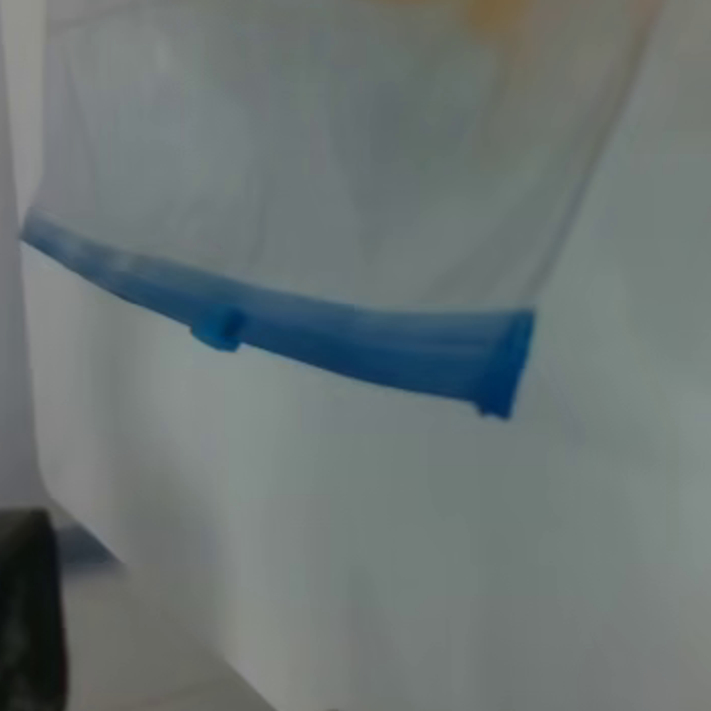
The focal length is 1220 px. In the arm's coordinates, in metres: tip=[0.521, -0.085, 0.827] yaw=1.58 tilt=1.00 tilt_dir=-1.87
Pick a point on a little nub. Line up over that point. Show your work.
Little nub: pixel (221, 329)
Where the gripper would land: right of the image
Gap right in the image ≈ -0.080 m
Gap up in the image ≈ 0.014 m
Image right, in the arm's axes = (cos(yaw), sin(yaw)) = (cos(1.58), sin(1.58)) = (-0.009, 1.000)
Image up, in the arm's axes = (-sin(yaw), cos(yaw)) = (-1.000, -0.009)
Move = gap right · image right + gap up · image up = -0.080 · (-0.009, 1.000) + 0.014 · (-1.000, -0.009) = (-0.013, -0.080) m
New position = tip + move = (0.521, -0.085) + (-0.013, -0.080) = (0.508, -0.165) m
Length of the move = √((-0.013)² + (-0.080)²) = 0.081 m
Lined up before the move (within 0.02 m)? 0.081 ≥ 0.02, so no
